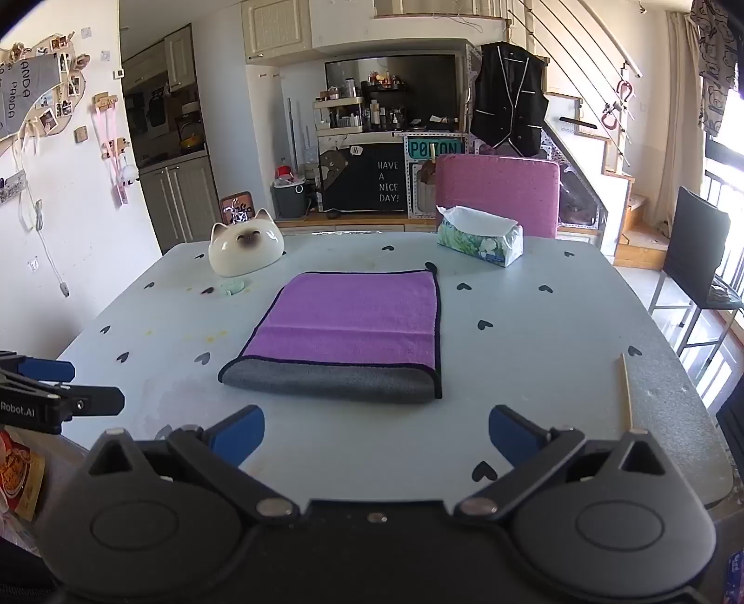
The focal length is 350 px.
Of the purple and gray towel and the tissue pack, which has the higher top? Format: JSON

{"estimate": "tissue pack"}

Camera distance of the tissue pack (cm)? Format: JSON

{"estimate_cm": 63.4}

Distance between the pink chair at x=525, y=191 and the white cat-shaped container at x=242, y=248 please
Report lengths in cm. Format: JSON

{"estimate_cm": 168.7}

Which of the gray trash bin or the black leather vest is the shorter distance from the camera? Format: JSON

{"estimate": "black leather vest"}

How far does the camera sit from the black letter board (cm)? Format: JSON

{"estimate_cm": 217.0}

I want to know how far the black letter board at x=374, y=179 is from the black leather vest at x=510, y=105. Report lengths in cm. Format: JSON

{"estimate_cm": 101.7}

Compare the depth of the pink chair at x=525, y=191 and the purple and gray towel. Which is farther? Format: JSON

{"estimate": "pink chair"}

